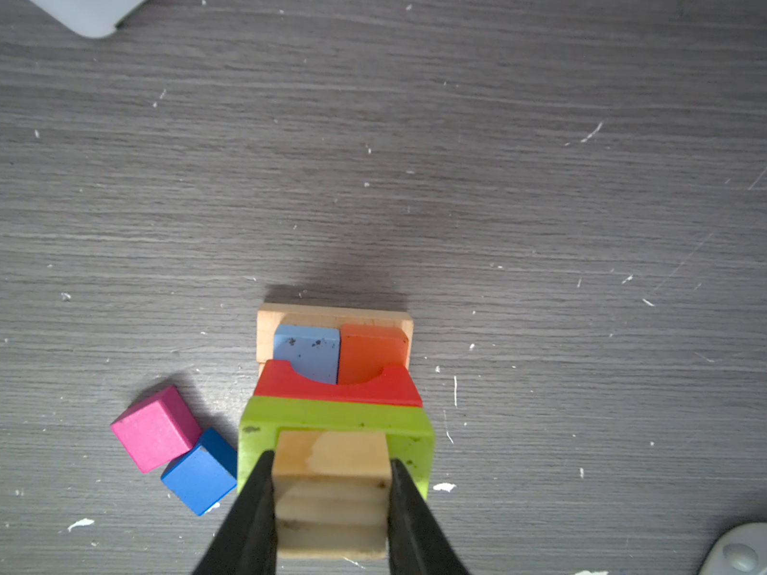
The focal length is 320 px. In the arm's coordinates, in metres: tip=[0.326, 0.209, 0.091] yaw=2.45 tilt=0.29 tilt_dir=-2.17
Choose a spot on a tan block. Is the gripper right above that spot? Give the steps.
Tan block: at (331, 497)
Spot straight below the gripper: (342, 472)
Offset right in the picture: about -0.003 m
Offset up in the picture: about 0.003 m
Picture right, in the arm's axes = (cos(yaw), sin(yaw)) = (cos(2.45), sin(2.45)) = (-0.770, 0.638)
Picture up, in the arm's axes = (-sin(yaw), cos(yaw)) = (-0.638, -0.770)
Move = offset right * picture right + offset up * picture up = -0.003 * (-0.770, 0.638) + 0.003 * (-0.638, -0.770) = (0.000, -0.004) m
New position = tip + move = (0.326, 0.209) + (0.000, -0.004) = (0.326, 0.205) m
Distance to move = sqrt(0.000^2 + (-0.004)^2) = 0.004 m
Lined up (within 0.02 m)? 0.004 < 0.02, so yes
